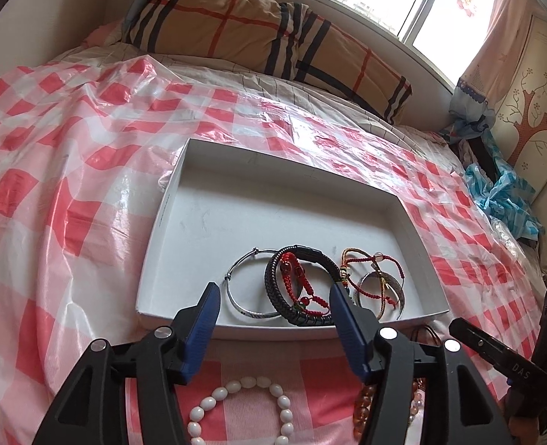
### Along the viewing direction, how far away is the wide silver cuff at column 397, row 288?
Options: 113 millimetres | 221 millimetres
221 millimetres

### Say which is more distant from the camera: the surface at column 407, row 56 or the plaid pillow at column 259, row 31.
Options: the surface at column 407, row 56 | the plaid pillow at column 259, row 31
the surface at column 407, row 56

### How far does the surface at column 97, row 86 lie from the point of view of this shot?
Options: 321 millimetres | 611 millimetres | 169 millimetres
321 millimetres

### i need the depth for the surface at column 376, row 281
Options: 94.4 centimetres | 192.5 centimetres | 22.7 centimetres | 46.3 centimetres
22.7 centimetres

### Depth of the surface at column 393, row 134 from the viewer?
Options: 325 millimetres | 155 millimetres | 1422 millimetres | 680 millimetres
680 millimetres

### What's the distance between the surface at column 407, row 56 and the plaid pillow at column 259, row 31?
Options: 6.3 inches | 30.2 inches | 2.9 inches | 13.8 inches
30.2 inches

